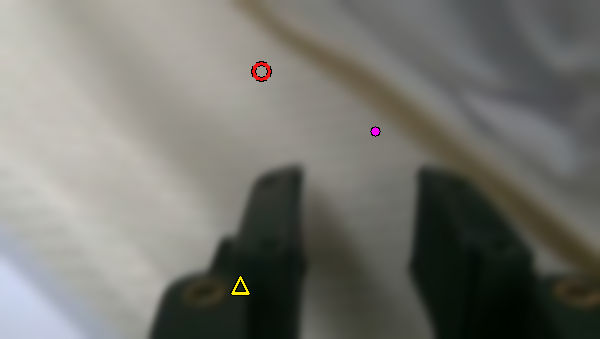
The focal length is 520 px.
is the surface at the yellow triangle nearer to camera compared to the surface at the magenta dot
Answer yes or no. Yes.
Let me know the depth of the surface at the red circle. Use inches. 6
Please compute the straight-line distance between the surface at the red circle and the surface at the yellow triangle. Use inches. 3
